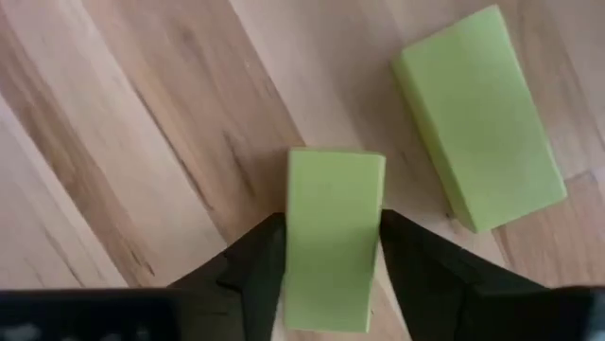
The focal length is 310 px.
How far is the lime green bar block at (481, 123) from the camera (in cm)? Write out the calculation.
Actual size ≈ 6.2 cm
Edges: (443, 31), (519, 216)
Apparent size = √((519 - 443)² + (216 - 31)²) = 200 px
Distance from the camera = focal length × actual size / apparent size = 310 × 6.2 / 200 = 9.6 cm
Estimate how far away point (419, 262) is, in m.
0.08
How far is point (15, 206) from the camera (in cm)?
12.0
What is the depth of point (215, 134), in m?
0.11
